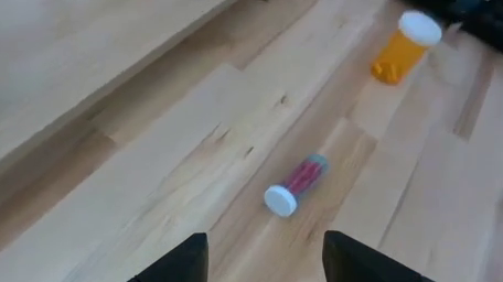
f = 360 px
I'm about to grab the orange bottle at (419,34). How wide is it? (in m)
0.040 meters

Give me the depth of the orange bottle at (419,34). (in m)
0.360 meters

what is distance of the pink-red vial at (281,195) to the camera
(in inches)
11.0 inches

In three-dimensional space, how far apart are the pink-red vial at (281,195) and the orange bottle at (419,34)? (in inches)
9.3 inches

